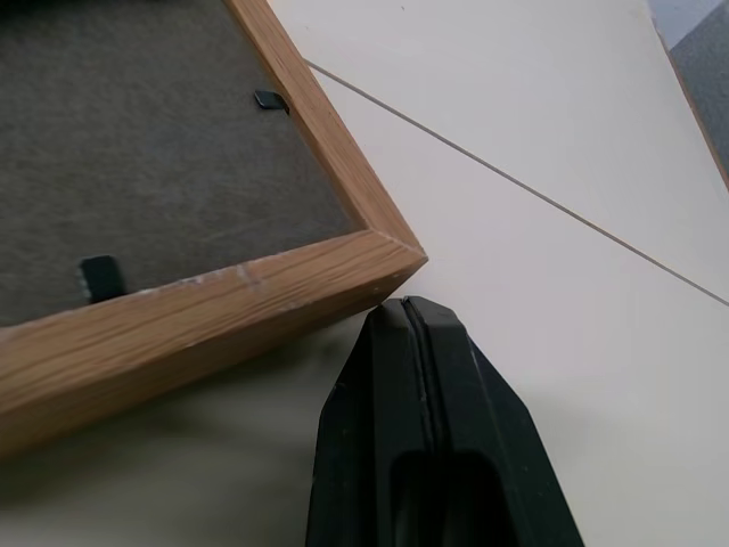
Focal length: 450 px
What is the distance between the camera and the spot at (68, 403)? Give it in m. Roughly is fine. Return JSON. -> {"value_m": 0.06}
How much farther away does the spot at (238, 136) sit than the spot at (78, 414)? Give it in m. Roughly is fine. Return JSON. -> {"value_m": 0.02}
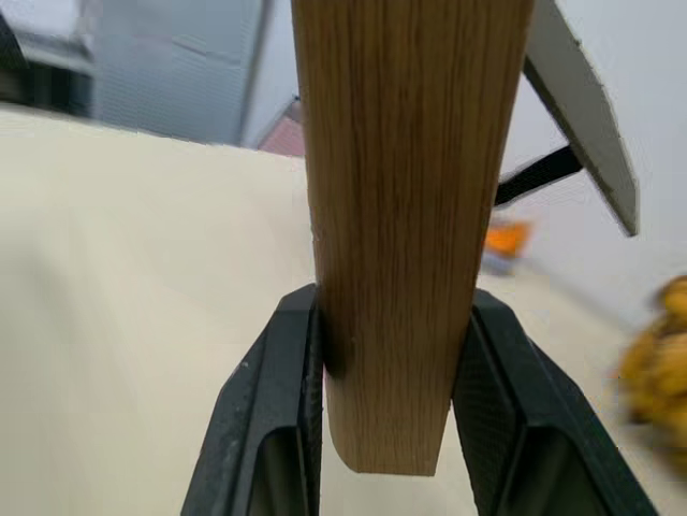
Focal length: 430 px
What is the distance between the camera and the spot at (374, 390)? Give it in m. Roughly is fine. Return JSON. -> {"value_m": 0.09}
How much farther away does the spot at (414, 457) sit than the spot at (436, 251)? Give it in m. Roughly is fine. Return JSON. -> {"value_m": 0.03}
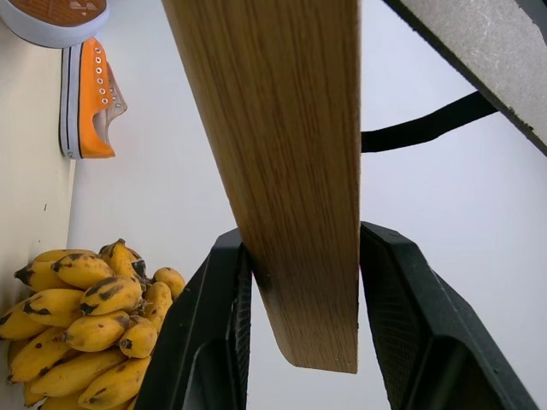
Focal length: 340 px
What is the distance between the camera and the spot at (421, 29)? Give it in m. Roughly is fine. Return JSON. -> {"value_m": 0.06}
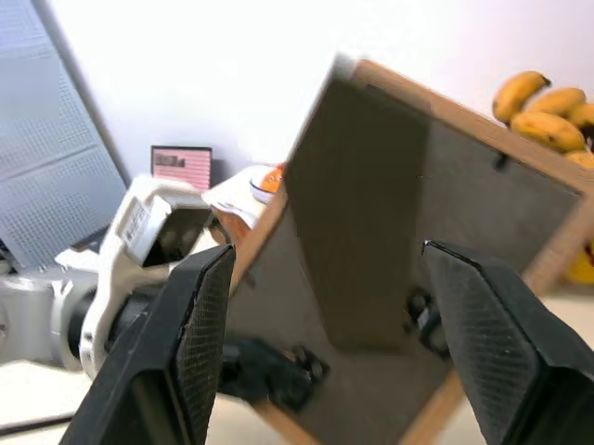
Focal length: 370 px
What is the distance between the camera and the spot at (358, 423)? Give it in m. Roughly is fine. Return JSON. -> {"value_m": 0.19}
